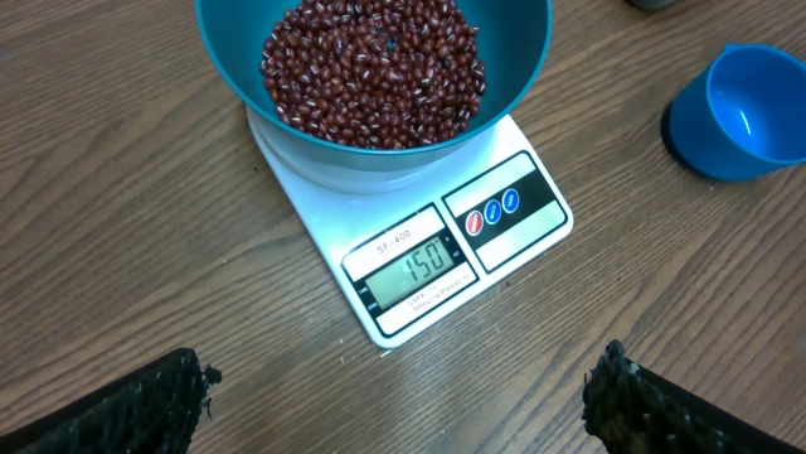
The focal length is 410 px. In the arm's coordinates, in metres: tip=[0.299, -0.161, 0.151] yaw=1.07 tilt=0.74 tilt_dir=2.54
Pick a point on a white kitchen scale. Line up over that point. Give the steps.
White kitchen scale: pixel (426, 231)
Going straight down, the gripper lands at: (378, 356)
Error right in the picture ~ 0.026 m
Error up in the picture ~ 0.073 m
Picture right, in the arm's axes = (cos(yaw), sin(yaw)) = (cos(1.07), sin(1.07)) = (0.480, 0.877)
Picture up, in the arm's axes = (-sin(yaw), cos(yaw)) = (-0.877, 0.480)
Move = error right * picture right + error up * picture up = 0.026 * (0.480, 0.877) + 0.073 * (-0.877, 0.480) = (-0.052, 0.058) m
New position = tip + move = (0.299, -0.161) + (-0.052, 0.058) = (0.247, -0.103) m
Distance to move = sqrt((-0.052)**2 + 0.058**2) = 0.078 m
Lined up before the move (within 0.02 m)? 0.078 >= 0.02, so no
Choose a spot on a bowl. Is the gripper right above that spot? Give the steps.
Bowl: pixel (236, 20)
Going straight down, the gripper lands at: (378, 356)
Error right in the picture ~ -0.080 m
Error up in the picture ~ 0.166 m
Picture right, in the arm's axes = (cos(yaw), sin(yaw)) = (cos(1.07), sin(1.07)) = (0.480, 0.877)
Picture up, in the arm's axes = (-sin(yaw), cos(yaw)) = (-0.877, 0.480)
Move = error right * picture right + error up * picture up = -0.080 * (0.480, 0.877) + 0.166 * (-0.877, 0.480) = (-0.184, 0.010) m
New position = tip + move = (0.299, -0.161) + (-0.184, 0.010) = (0.115, -0.151) m
Distance to move = sqrt((-0.184)**2 + 0.010**2) = 0.184 m
Lined up (within 0.02 m)? 0.184 >= 0.02, so no
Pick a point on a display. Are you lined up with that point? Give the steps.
Display: pixel (426, 262)
Going straight down, the gripper lands at: (378, 356)
Error right in the picture ~ 0.027 m
Error up in the picture ~ 0.055 m
Picture right, in the arm's axes = (cos(yaw), sin(yaw)) = (cos(1.07), sin(1.07)) = (0.480, 0.877)
Picture up, in the arm's axes = (-sin(yaw), cos(yaw)) = (-0.877, 0.480)
Move = error right * picture right + error up * picture up = 0.027 * (0.480, 0.877) + 0.055 * (-0.877, 0.480) = (-0.035, 0.050) m
New position = tip + move = (0.299, -0.161) + (-0.035, 0.050) = (0.264, -0.111) m
Distance to move = sqrt((-0.035)**2 + 0.050**2) = 0.061 m
Lined up (within 0.02 m)? 0.061 >= 0.02, so no
